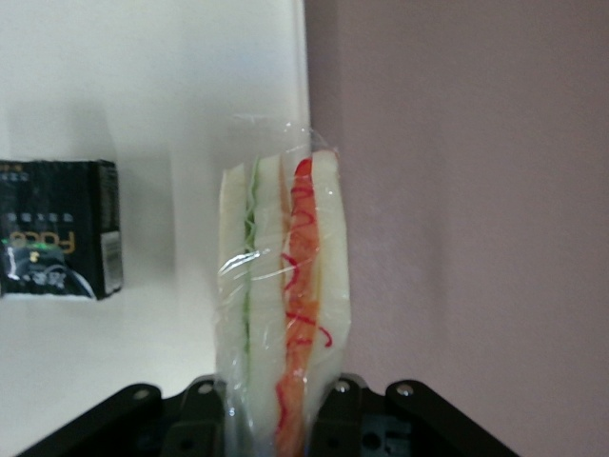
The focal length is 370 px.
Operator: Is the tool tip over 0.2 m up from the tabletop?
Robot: nope
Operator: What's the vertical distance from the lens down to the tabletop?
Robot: 0.217 m
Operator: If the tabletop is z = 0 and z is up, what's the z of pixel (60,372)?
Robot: 0.000 m
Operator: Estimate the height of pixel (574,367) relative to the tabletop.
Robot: 0.000 m
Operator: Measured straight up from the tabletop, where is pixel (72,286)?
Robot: 0.029 m
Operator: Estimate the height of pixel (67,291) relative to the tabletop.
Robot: 0.029 m
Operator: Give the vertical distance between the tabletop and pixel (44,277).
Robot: 0.030 m
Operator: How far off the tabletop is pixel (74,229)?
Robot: 0.029 m
